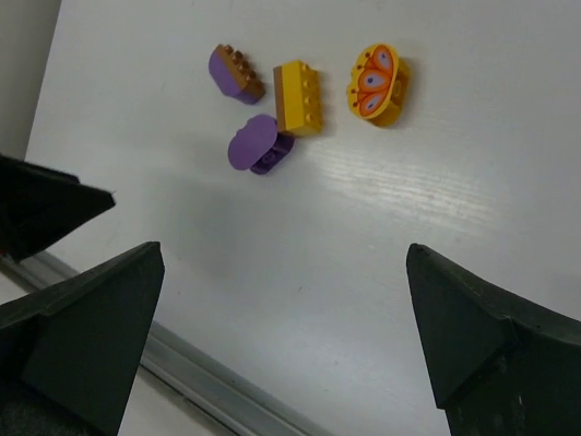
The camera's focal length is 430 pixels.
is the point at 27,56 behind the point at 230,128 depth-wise Yes.
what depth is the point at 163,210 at About 514 millimetres.
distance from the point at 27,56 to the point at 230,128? About 477 millimetres.
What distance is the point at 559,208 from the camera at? About 297 millimetres.
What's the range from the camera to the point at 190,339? About 482 millimetres.
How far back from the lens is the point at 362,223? About 377 millimetres.
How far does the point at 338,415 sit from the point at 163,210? About 297 millimetres.
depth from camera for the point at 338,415 About 381 millimetres.
